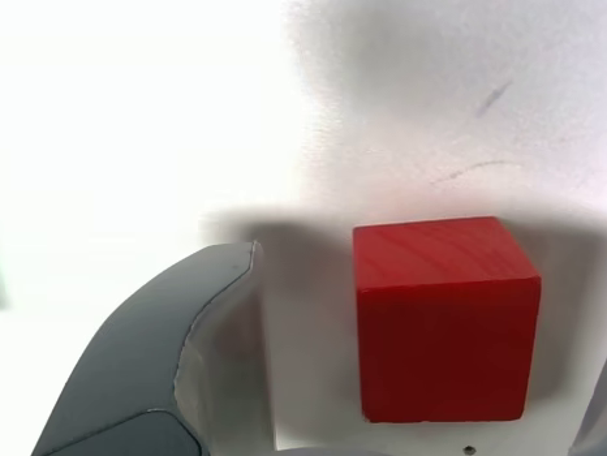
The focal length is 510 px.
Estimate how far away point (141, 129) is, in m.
0.144
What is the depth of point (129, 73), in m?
0.137
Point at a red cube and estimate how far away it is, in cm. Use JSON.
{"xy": [443, 318], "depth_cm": 11.3}
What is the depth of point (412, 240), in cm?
13.3
